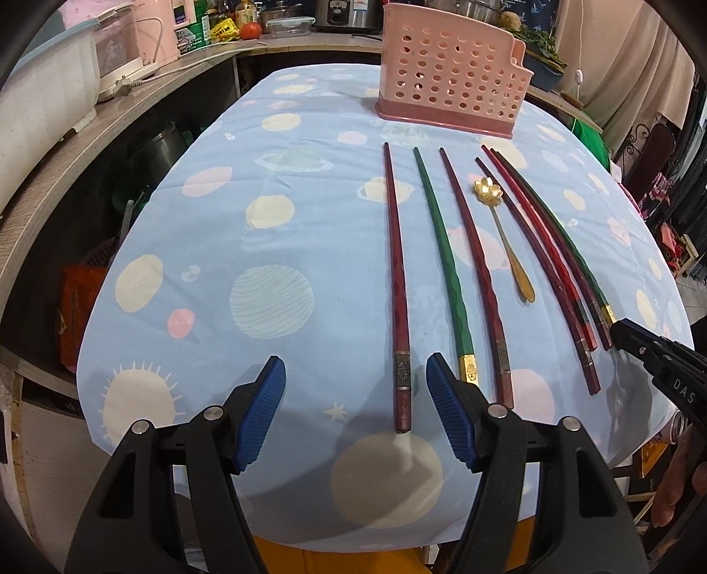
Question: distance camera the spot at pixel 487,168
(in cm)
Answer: 22.9 cm

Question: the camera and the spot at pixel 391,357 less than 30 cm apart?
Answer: yes

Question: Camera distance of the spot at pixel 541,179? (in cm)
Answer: 23.4 cm

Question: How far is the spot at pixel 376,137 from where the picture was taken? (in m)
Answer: 0.244 m

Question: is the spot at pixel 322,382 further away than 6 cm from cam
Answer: yes

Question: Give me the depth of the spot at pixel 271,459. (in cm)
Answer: 10.3 cm

